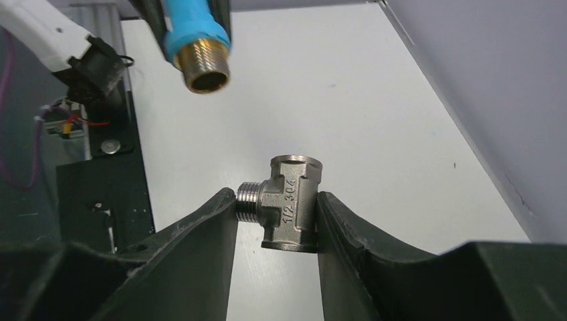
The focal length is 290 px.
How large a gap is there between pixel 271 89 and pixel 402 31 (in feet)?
1.517

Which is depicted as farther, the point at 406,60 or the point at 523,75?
the point at 406,60

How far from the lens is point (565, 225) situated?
565mm

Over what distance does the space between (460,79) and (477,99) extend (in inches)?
2.61

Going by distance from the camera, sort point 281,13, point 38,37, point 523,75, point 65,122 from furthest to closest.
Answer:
point 281,13 → point 523,75 → point 65,122 → point 38,37

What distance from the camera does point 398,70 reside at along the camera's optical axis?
2.428 ft

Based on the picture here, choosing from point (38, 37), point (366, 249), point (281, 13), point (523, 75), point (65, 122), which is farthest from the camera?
point (281, 13)

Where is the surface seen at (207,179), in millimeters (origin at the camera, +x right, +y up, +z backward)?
(-133, -37, -521)

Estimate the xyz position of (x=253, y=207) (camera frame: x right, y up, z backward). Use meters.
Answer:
(-0.013, -0.022, -0.134)

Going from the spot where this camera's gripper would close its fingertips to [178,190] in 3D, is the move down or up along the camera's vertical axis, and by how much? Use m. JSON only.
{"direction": "down", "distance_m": 0.037}

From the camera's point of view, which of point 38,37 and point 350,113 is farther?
point 350,113

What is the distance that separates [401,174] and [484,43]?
35.0 cm

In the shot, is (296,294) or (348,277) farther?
(296,294)

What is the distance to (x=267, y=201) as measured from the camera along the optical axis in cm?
13.1

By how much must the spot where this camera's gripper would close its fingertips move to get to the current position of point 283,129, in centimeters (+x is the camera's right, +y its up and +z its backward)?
(0.8, 8.0, -44.7)

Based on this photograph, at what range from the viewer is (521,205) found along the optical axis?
0.628 meters

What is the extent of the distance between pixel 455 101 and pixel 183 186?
0.677 meters

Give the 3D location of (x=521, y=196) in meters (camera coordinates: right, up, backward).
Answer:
(0.533, -0.084, -0.633)

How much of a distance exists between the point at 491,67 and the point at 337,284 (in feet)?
2.419

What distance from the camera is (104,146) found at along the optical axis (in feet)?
1.646

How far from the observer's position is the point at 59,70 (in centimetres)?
40.6

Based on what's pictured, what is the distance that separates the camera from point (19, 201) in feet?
1.467

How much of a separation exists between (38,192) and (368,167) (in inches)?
23.11

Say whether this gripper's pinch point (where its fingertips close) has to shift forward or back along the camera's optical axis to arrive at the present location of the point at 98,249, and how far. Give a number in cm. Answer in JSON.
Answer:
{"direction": "forward", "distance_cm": 28.6}

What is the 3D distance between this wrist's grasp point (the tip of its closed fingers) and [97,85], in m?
0.407

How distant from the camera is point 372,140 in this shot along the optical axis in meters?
0.628

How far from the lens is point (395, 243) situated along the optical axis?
0.257ft
